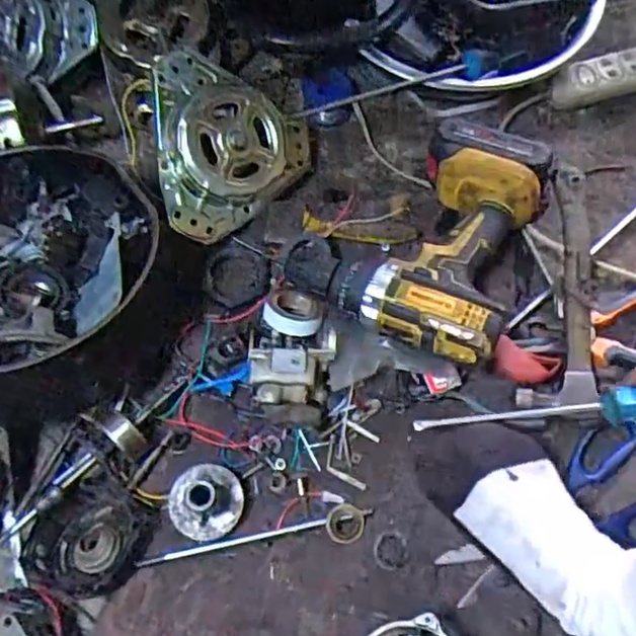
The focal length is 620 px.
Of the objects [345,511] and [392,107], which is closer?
[345,511]

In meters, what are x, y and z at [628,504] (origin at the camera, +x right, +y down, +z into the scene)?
(0.260, 0.156, 0.519)

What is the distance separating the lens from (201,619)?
47.0cm

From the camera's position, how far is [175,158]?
55.6 centimetres

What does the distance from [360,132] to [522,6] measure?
0.645 feet

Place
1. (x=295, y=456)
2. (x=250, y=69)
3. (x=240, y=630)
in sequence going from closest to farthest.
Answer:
1. (x=240, y=630)
2. (x=295, y=456)
3. (x=250, y=69)

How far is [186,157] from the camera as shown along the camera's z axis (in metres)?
0.550

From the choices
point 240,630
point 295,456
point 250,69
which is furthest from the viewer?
point 250,69

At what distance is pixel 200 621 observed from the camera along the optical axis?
1.539ft

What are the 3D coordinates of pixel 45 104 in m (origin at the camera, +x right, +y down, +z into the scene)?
(-0.272, -0.213, 0.618)

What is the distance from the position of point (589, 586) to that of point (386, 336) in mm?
236

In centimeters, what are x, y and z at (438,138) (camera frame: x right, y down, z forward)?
(11.4, -17.0, 58.7)

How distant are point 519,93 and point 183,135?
35.7 centimetres

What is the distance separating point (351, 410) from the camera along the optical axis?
535mm

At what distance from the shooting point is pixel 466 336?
0.494 meters

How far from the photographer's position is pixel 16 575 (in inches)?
19.53

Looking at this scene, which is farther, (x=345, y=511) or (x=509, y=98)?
(x=509, y=98)

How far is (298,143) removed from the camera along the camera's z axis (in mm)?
628

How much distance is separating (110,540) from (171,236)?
269 mm

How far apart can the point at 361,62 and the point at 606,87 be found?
269 millimetres

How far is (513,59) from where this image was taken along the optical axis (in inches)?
24.31

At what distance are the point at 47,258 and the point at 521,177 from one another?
40.4cm

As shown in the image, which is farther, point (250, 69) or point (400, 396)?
point (250, 69)
